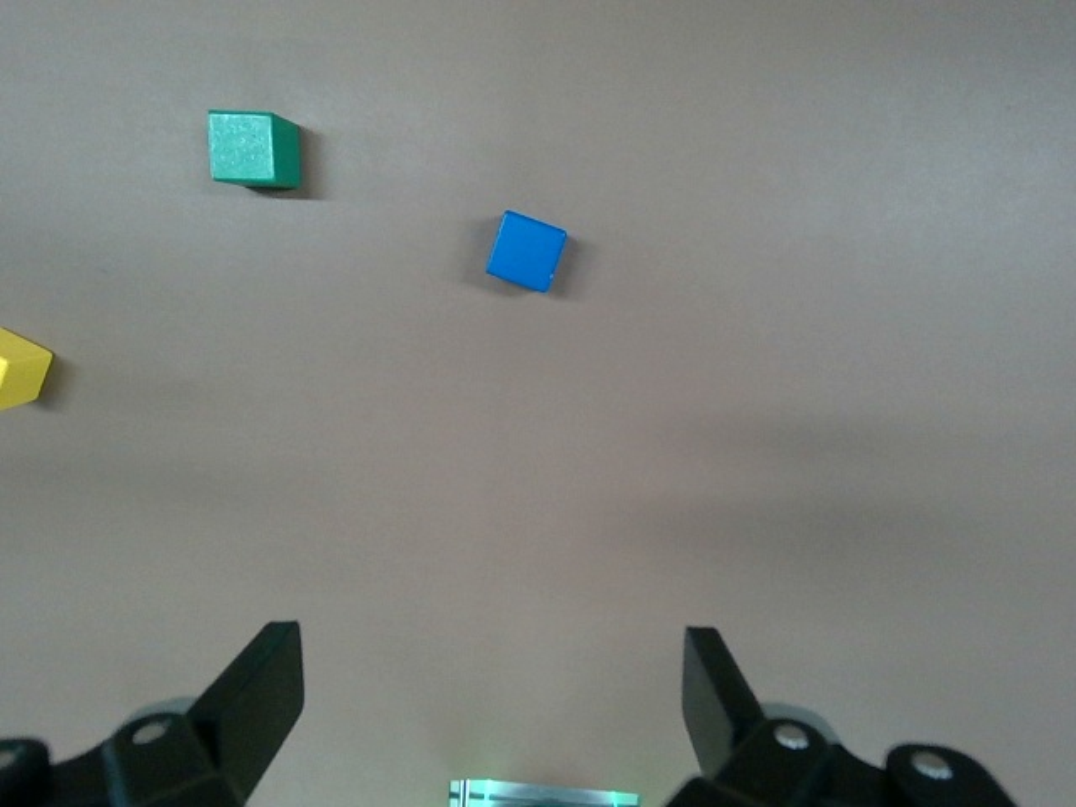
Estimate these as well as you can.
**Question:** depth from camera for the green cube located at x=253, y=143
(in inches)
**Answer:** 18.7

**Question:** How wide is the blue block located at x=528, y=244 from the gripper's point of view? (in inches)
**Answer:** 2.0

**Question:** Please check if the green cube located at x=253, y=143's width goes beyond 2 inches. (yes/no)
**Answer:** Yes.

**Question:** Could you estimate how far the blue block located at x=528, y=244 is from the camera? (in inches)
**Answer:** 19.4

